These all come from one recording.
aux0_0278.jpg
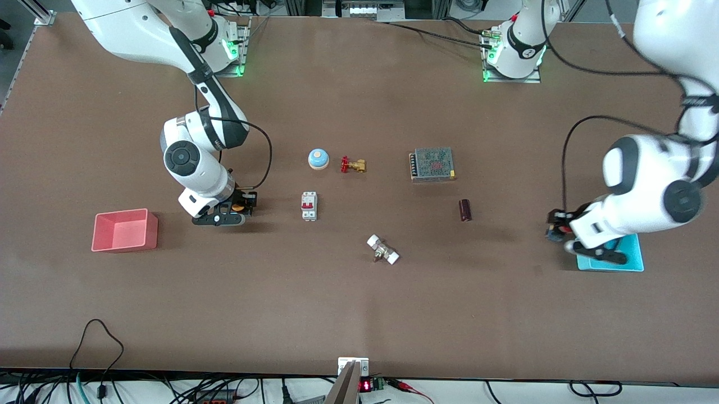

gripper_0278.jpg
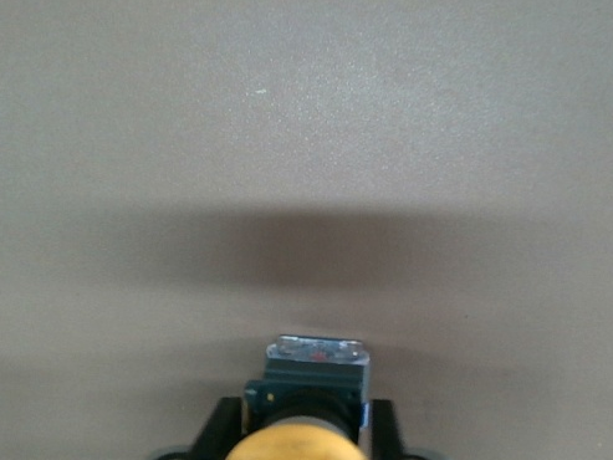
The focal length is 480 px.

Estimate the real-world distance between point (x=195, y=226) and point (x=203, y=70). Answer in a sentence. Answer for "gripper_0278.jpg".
I get 5.6 centimeters.
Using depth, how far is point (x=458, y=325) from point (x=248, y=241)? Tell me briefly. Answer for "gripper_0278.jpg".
8.5 centimeters
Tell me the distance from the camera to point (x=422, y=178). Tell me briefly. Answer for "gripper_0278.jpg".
17.3 centimeters from the camera.
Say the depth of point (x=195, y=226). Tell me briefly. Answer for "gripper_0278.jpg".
Around 18.1 centimeters.
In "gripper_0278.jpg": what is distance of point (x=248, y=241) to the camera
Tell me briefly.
Depth: 18.0 centimeters.
